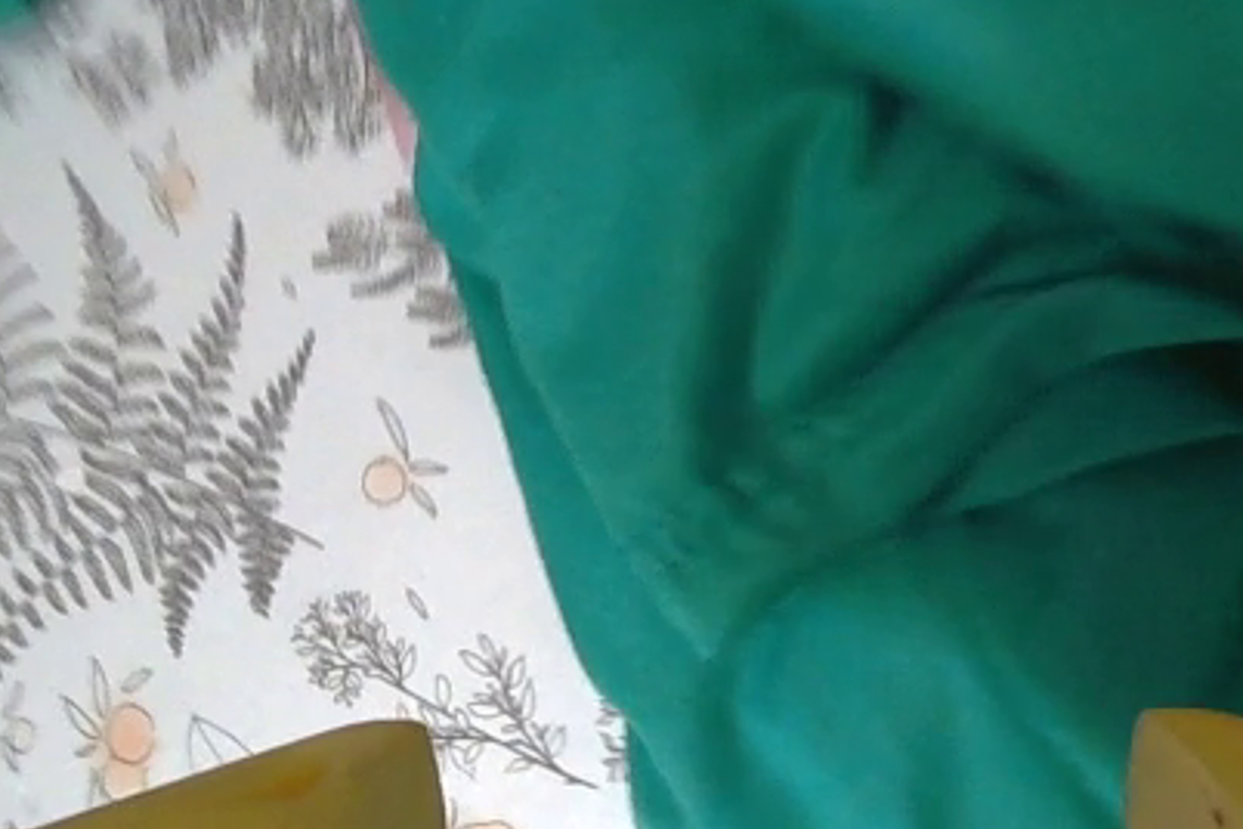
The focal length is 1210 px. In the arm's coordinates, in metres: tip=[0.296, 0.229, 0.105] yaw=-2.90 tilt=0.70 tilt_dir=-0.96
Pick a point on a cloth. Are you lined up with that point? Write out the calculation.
Cloth: pixel (1031, 304)
Going straight down, the gripper lands at: (929, 689)
Offset right in the picture ≈ 0.017 m
Offset up in the picture ≈ 0.047 m
Picture right, in the arm's axes = (cos(yaw), sin(yaw)) = (cos(-2.90), sin(-2.90)) = (-0.971, -0.239)
Picture up, in the arm's axes = (-sin(yaw), cos(yaw)) = (0.239, -0.971)
Move = offset right × picture right + offset up × picture up = 0.017 × (-0.971, -0.239) + 0.047 × (0.239, -0.971) = (-0.005, -0.050) m
Target = tip + move = (0.296, 0.229) + (-0.005, -0.050) = (0.291, 0.179) m
Distance to move = √((-0.005)² + (-0.050)²) = 0.050 m
Lined up (within 0.02 m)? 0.050 ≥ 0.02, so no
